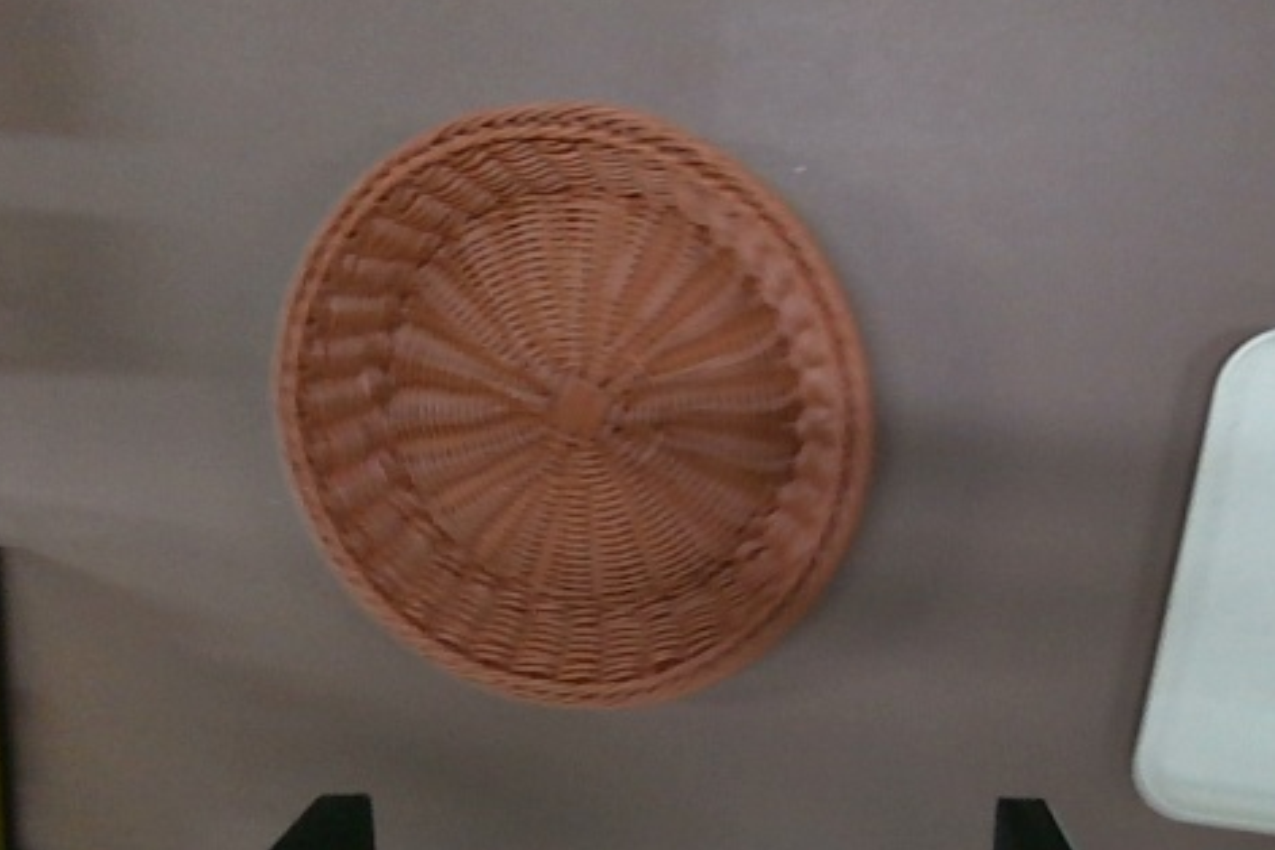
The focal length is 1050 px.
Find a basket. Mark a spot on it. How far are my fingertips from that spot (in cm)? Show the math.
Where the fingertips would meet: at (692, 813), depth ≈ 16.3 cm
Basket: at (575, 393), depth ≈ 54.1 cm
Ahead = object depth - fingertip depth = 54.1 - 16.3 = 37.8 cm
Right of the fingertips ≈ -8.9 cm
Down from the fingertips ≈ -9.5 cm
Distance = sqrt(ahead^2 + right^2 + down^2) = sqrt(37.8^2 + (-8.9)^2 + (-9.5)^2) = 40.0 cm
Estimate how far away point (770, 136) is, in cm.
51.6
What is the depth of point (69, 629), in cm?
62.0
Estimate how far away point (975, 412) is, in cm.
53.6
